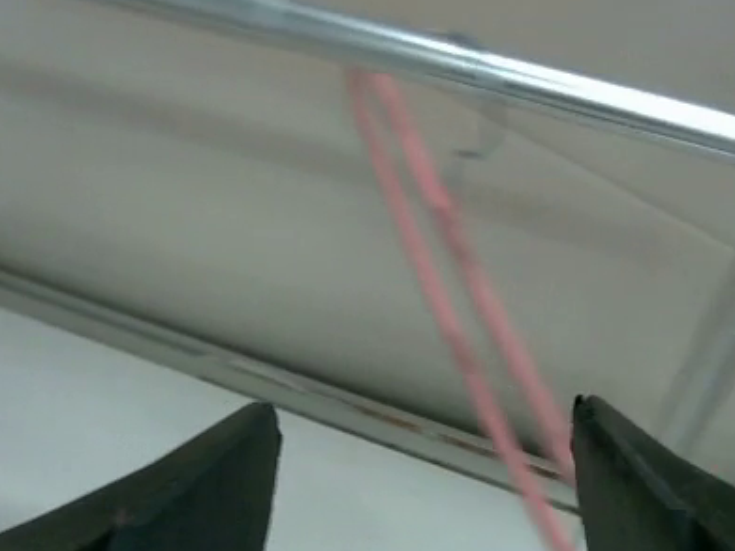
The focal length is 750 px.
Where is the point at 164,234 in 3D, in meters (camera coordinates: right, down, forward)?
(-0.184, -0.037, 0.708)

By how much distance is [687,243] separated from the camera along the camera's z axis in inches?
19.88

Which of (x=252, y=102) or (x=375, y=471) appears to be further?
(x=375, y=471)

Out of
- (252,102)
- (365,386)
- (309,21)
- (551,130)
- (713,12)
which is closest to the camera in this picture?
(309,21)

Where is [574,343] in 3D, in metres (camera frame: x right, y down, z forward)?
(0.174, 0.057, 0.609)

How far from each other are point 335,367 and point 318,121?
28.7 centimetres

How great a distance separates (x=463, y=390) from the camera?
70.6 cm

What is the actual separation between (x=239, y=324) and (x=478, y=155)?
34.3cm

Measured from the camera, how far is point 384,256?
24.59 inches

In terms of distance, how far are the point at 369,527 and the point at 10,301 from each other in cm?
45.2

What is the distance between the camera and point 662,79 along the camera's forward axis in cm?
43.5

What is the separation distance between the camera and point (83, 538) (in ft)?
0.270

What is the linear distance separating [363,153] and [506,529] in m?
0.361

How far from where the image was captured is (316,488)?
68.3cm

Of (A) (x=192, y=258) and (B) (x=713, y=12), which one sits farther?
(A) (x=192, y=258)

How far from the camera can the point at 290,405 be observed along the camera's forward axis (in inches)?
29.37

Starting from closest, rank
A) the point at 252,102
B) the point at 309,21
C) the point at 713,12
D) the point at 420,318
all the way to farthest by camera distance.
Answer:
the point at 309,21 → the point at 713,12 → the point at 252,102 → the point at 420,318

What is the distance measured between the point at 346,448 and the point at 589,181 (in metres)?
0.357

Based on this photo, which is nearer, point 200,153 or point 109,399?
point 200,153

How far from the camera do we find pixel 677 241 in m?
0.507

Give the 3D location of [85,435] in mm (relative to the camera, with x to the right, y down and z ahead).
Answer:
(-260, 149, 711)

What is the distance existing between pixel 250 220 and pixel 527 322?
9.86 inches

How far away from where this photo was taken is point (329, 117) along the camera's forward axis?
549 mm
